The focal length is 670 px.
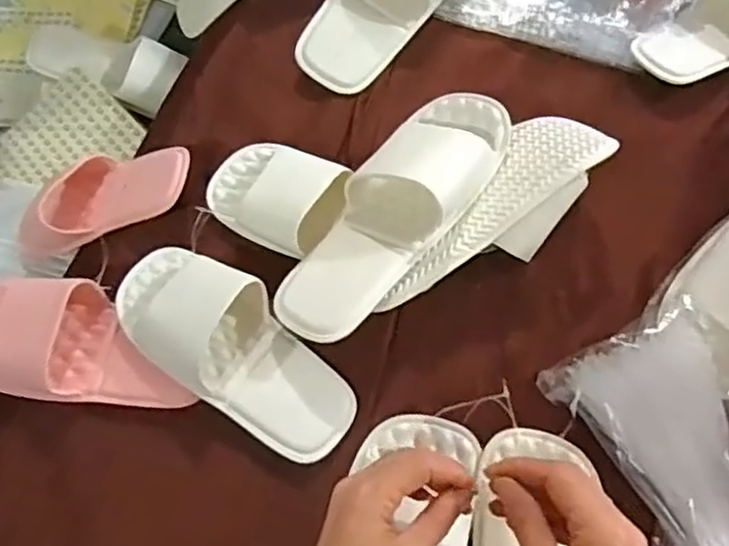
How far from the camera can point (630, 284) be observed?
0.608 meters

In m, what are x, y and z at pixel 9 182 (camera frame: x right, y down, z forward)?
(-0.404, -0.105, 0.762)

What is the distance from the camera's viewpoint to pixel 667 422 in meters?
0.535

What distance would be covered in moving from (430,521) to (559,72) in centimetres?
49.3

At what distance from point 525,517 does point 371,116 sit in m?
0.424

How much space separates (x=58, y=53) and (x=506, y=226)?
22.23 inches

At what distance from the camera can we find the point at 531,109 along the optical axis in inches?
26.87

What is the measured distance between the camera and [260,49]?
735 mm

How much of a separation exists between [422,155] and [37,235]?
0.406 meters

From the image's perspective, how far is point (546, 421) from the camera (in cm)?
56.7

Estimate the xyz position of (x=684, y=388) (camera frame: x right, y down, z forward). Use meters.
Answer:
(0.253, 0.088, 0.545)

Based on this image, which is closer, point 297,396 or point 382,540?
point 382,540

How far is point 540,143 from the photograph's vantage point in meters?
0.596

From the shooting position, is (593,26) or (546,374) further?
(593,26)

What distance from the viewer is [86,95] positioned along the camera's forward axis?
781 millimetres

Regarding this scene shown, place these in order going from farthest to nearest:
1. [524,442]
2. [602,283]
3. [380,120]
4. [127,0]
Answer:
1. [127,0]
2. [380,120]
3. [602,283]
4. [524,442]

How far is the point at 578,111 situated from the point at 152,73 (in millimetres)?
492

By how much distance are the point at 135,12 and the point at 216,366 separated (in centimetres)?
56.1

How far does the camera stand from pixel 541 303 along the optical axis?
0.608m

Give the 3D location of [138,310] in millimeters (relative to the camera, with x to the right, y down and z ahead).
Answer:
(-193, 29, 583)

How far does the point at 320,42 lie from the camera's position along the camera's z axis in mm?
699

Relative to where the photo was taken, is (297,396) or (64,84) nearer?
(297,396)

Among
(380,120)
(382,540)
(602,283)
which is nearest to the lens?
(382,540)
